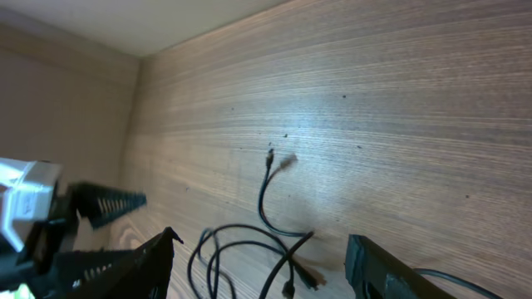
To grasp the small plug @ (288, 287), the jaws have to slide right.
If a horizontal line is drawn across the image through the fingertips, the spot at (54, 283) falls below it.
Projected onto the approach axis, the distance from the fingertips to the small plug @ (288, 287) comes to 8 inches.
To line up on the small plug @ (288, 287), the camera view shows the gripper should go down.
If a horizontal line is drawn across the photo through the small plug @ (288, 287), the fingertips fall above it.
